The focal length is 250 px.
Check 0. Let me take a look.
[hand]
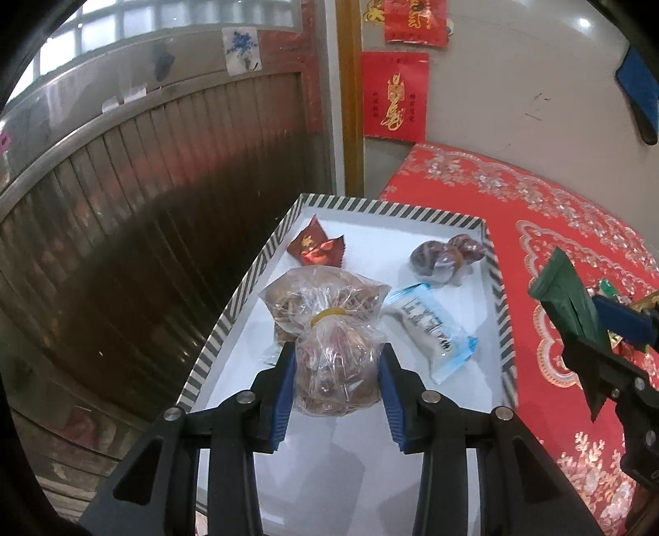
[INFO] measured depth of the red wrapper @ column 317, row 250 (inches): 9
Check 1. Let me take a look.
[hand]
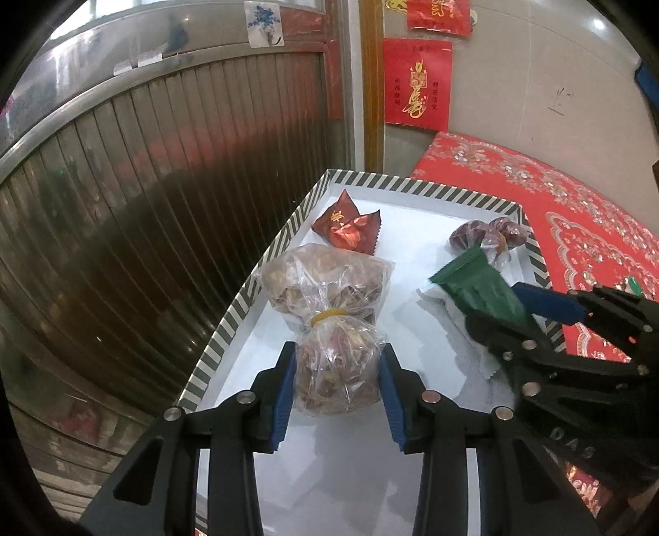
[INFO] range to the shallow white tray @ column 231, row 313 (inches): 6
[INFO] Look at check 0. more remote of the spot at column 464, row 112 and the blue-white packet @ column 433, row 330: spot at column 464, row 112
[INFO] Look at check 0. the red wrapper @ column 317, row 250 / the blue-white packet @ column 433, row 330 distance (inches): 5
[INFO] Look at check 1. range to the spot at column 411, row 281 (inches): 8
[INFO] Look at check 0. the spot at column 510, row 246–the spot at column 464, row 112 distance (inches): 17
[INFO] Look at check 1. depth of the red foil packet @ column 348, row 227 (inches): 8
